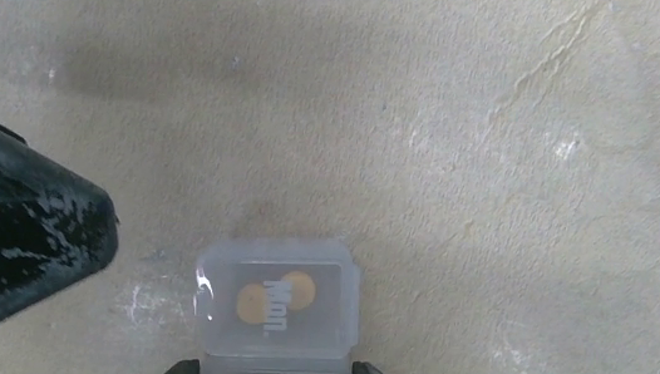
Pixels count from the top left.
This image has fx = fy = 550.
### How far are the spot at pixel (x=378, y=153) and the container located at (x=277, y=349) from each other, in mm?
Straight line: 59 mm.

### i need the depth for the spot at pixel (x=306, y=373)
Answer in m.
0.135 m or so.

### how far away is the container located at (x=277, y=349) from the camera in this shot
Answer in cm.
That's 13.4 cm.

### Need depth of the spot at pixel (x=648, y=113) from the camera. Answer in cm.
15.0 cm.

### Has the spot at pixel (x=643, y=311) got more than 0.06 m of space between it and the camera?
yes

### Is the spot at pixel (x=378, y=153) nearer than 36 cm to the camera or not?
yes

